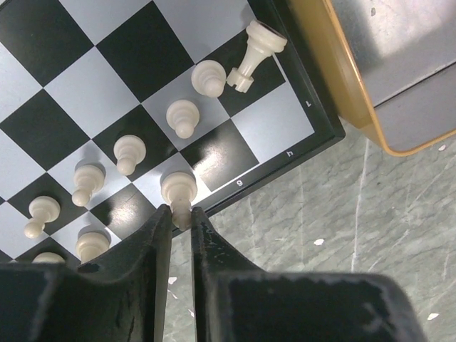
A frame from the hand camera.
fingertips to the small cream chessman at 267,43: 3.2 in
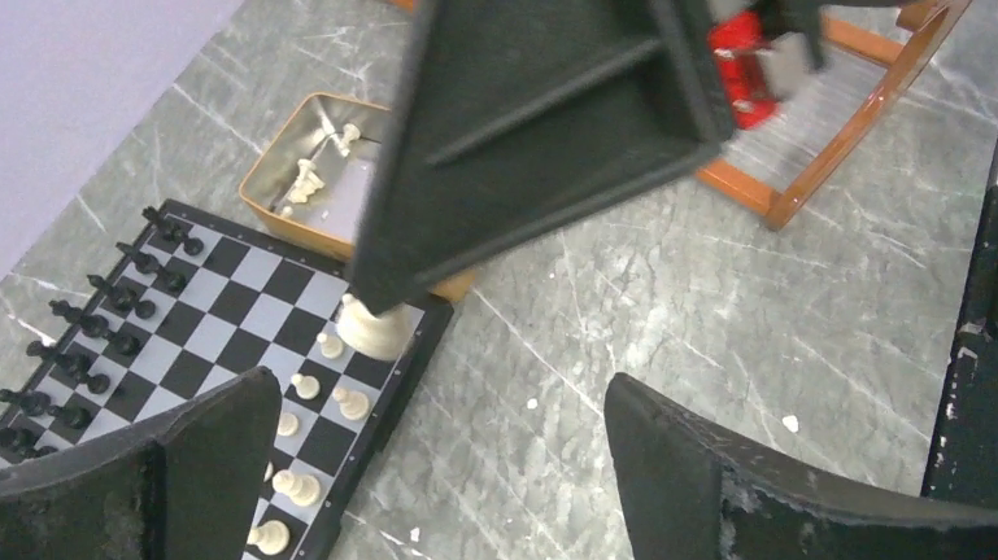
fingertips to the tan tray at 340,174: 14.9 in
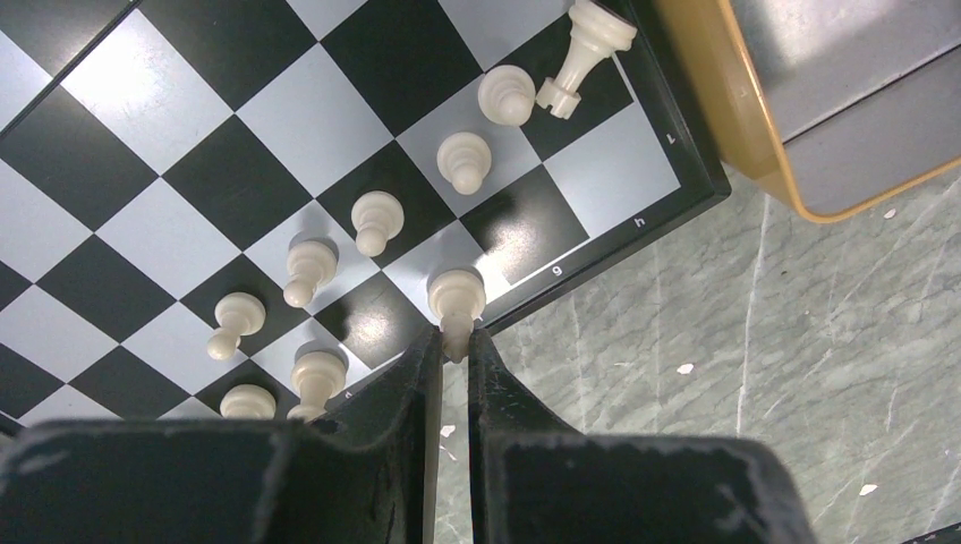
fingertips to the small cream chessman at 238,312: 3.0 in
